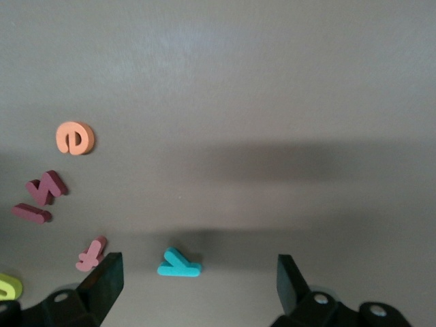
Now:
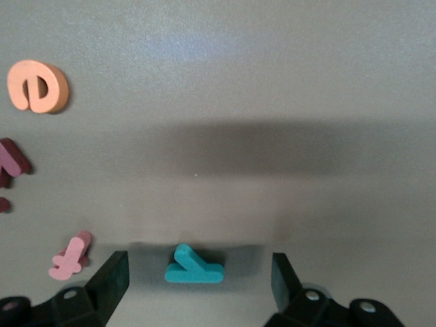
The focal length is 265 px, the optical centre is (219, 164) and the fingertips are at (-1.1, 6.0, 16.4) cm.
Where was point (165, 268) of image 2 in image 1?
[159, 263]
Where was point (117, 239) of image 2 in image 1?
[125, 241]
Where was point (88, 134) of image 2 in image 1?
[108, 166]
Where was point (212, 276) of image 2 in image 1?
[191, 271]
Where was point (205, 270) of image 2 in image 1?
[186, 266]
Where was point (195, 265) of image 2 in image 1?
[180, 263]
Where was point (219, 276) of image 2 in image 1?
[196, 272]
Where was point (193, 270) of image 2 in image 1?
[178, 266]
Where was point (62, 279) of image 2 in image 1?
[85, 271]
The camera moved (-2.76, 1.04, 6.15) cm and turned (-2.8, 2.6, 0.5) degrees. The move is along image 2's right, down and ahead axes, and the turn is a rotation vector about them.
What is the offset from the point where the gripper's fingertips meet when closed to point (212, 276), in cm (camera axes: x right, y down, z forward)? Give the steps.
In image 1: (191, 271)
Lens distortion: small
Corrected for the turn = (191, 271) rotated by (2.8, -2.6, -0.5) degrees = (180, 257)
Disparity in x = 180 − 212 = -32 px
Pixels from centre = 180 − 219 = -39 px
Depth = (focal length × move right − pixels from centre × move ahead) / disparity = (265 × (-2.76) − (-39) × 6.15) / (-32) = (-731.4 − (-239.85)) / (-32) = -491.55 / (-32) = 15.4 cm
Right of the camera = (x − centre x) × depth / focal length = (212 − 219) × 15.4 / 265 = -0.4 cm
Down from the camera = (y − centre y) × depth / focal length = (276 − 164) × 15.4 / 265 = 6.5 cm
Offset = (right, down, depth) − fingertips = (-0.4, 6.5, 15.4) − (-1.1, 6.0, 16.4) = (0.7, 0.5, -1.0) cm
If I closed now, would that point be between the fingertips? yes
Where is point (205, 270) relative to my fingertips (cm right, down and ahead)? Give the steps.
In image 1: (186, 266)
Lens distortion: small
Corrected for the turn = (186, 266) rotated by (2.8, -2.6, -0.5) degrees = (175, 252)
Disparity in x = 175 − 205 = -30 px
Pixels from centre = 175 − 219 = -44 px
Depth = (focal length × move right − pixels from centre × move ahead) / disparity = (265 × (-2.76) − (-44) × 6.15) / (-30) = (-731.4 − (-270.6)) / (-30) = -460.8 / (-30) = 15.4 cm
Right of the camera = (x − centre x) × depth / focal length = (205 − 219) × 15.4 / 265 = -0.8 cm
Down from the camera = (y − centre y) × depth / focal length = (270 − 164) × 15.4 / 265 = 6.2 cm
Offset = (right, down, depth) − fingertips = (-0.8, 6.2, 15.4) − (-1.1, 6.0, 16.4) = (0.3, 0.2, -1.0) cm
If I closed now, would that point be between the fingertips? yes
